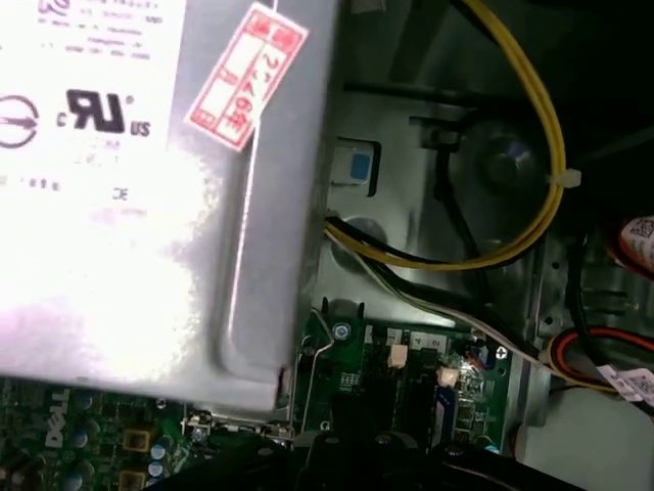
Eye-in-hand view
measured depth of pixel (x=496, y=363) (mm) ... 183
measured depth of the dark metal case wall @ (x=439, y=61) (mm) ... 157
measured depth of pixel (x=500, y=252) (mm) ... 136
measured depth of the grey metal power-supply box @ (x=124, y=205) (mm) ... 43
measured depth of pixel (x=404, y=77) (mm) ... 177
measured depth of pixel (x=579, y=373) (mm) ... 162
